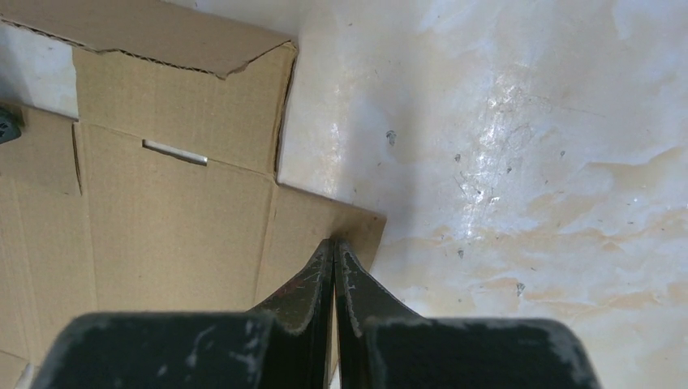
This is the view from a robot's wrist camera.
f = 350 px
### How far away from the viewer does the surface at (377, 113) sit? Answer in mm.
About 129mm.

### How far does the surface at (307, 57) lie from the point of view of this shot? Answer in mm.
About 125mm.

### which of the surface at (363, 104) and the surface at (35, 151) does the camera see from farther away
The surface at (35, 151).

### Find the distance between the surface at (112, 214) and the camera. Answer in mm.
About 168mm.

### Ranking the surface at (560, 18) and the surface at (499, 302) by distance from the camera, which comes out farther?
The surface at (499, 302).

